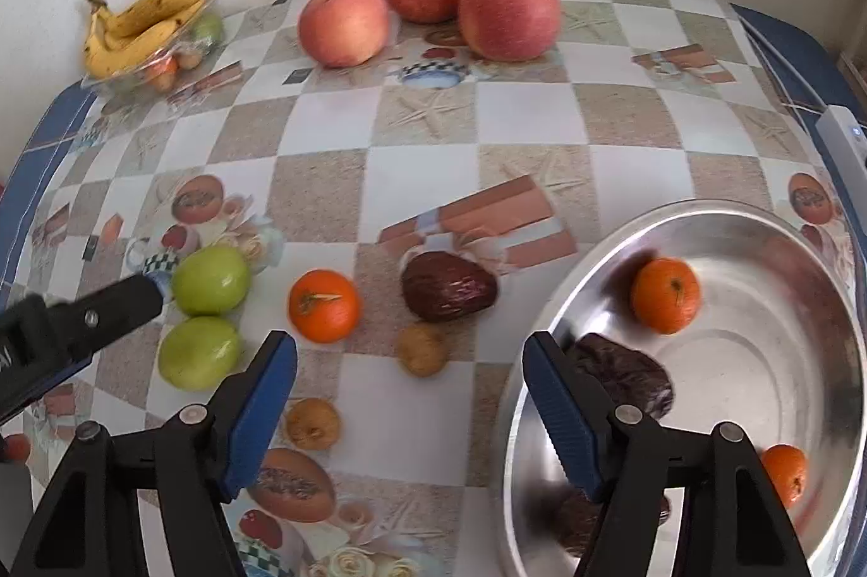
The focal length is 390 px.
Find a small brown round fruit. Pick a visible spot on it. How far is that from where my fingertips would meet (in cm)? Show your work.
Where the fingertips would meet: pixel (409, 343), depth ~ 12.9 cm
Small brown round fruit: pixel (424, 353), depth ~ 15.9 cm
Forward = object depth - fingertip depth = 15.9 - 12.9 = 3.0 cm
Right of the fingertips ~ 0.6 cm
Down from the fingertips ~ 1.3 cm
Distance = sqrt(forward**2 + right**2 + down**2) = sqrt(3.0**2 + 0.6**2 + 1.3**2) = 3.3 cm
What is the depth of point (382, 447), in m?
0.160
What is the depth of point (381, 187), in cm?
21.7
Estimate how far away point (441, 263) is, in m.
0.166
